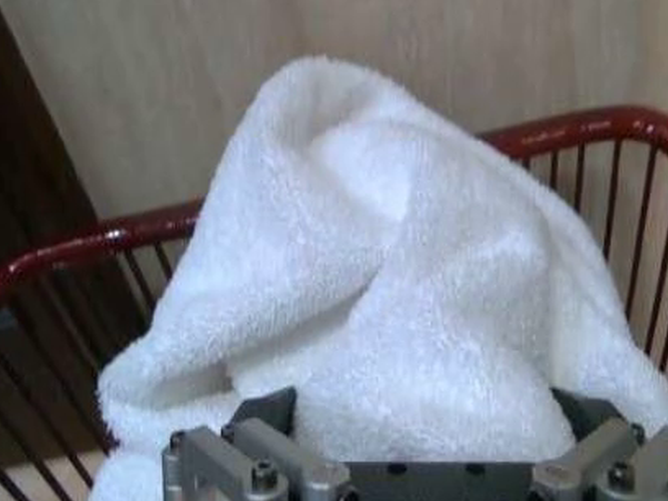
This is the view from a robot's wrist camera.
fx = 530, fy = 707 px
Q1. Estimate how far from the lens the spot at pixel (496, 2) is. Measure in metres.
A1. 0.298

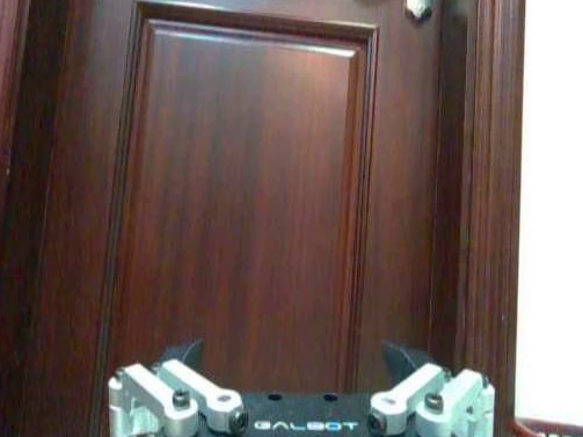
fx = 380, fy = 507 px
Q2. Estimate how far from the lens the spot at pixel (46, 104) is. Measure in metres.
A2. 0.625

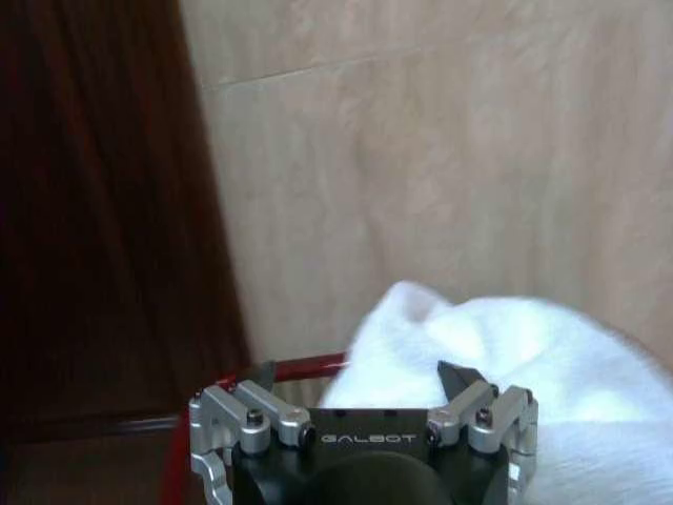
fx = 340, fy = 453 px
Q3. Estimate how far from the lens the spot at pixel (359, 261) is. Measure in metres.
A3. 0.367

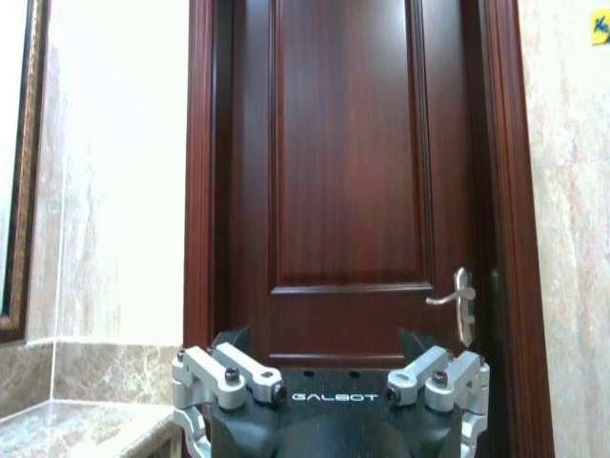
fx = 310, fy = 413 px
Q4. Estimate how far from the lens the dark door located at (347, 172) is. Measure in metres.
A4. 0.873

